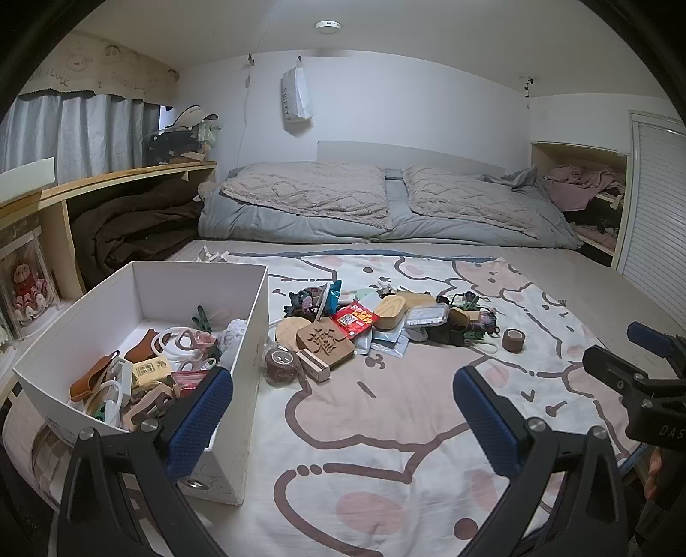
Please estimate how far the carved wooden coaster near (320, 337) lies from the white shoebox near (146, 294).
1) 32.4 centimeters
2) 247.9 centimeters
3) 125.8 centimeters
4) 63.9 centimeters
1
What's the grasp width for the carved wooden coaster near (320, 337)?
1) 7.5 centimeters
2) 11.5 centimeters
1
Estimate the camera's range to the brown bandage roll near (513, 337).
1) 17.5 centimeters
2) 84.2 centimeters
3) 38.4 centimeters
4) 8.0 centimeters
3
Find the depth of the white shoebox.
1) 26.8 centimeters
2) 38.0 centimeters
2
